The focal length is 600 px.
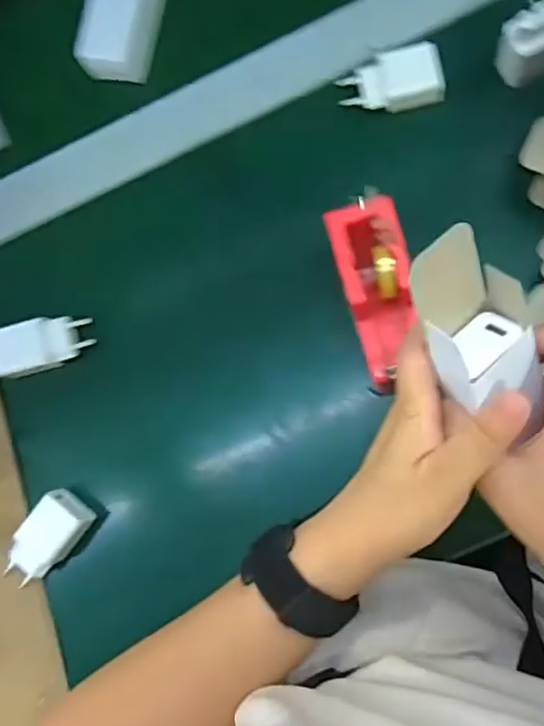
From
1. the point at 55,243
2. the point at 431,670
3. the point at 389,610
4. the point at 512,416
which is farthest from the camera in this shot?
the point at 55,243

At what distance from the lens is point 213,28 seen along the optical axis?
31.70 inches

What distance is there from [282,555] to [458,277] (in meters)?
0.156

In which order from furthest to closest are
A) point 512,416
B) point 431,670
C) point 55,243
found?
point 55,243
point 431,670
point 512,416

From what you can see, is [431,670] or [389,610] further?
[389,610]

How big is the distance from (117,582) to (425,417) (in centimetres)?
36.8

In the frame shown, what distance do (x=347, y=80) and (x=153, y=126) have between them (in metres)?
0.183

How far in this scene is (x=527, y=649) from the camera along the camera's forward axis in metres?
0.334

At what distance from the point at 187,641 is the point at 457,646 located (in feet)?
0.475

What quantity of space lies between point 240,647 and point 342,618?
0.052 metres

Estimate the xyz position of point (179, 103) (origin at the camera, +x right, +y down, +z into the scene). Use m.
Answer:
(-0.077, -0.231, 0.568)

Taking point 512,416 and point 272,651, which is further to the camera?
point 272,651

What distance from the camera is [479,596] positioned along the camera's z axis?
367mm

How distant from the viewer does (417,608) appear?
340mm

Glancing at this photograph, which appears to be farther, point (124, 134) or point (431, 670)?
point (124, 134)

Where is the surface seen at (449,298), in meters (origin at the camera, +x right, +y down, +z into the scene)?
(0.083, -0.029, 0.270)

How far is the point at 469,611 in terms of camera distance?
13.76 inches

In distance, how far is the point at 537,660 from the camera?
1.084 ft

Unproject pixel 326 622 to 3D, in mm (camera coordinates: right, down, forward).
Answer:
(28, 125, 283)

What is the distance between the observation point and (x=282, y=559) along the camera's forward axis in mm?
288

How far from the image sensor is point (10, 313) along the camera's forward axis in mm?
538

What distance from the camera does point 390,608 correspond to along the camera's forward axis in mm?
336

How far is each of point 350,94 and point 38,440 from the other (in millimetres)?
387
